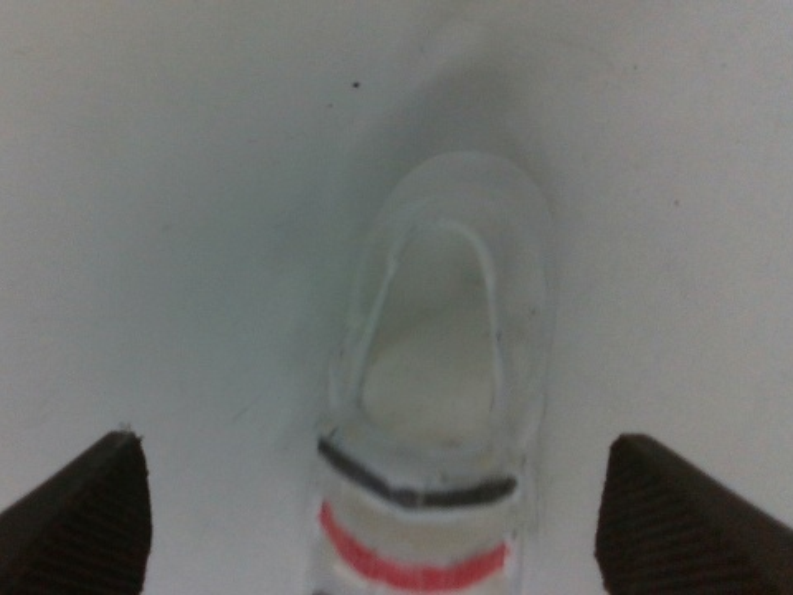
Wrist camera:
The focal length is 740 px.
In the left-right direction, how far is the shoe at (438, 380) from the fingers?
0.020 meters right.

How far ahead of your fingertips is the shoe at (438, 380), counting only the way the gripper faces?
Approx. 0.062 meters.

